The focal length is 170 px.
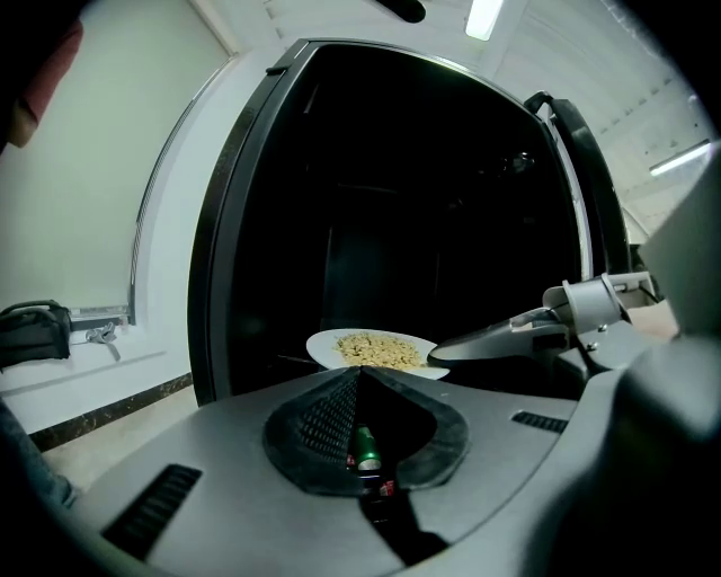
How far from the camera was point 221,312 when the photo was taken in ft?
0.28

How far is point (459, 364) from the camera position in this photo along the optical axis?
0.374ft

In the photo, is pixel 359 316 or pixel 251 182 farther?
pixel 359 316

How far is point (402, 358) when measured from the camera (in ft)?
0.49

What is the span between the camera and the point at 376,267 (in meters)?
0.40

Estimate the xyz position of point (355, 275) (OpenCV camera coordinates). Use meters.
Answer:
(-0.011, -0.024, 0.389)

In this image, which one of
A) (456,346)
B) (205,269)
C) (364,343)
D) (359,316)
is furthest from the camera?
(359,316)

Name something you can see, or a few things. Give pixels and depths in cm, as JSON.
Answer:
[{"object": "dark open fridge", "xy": [395, 204], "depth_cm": 40.0}]

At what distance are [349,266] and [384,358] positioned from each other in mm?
269

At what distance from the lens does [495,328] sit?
10.3cm

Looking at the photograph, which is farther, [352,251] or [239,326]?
[352,251]

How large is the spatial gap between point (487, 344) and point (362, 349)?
0.10 meters

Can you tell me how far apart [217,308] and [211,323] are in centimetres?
1.2

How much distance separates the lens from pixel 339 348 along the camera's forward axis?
15.0 centimetres

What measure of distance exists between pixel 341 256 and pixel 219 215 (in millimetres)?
308

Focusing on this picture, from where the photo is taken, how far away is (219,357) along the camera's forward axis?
8.4cm

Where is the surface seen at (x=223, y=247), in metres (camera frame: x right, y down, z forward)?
(-0.081, -0.023, 0.084)

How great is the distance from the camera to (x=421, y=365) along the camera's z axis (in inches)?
5.33
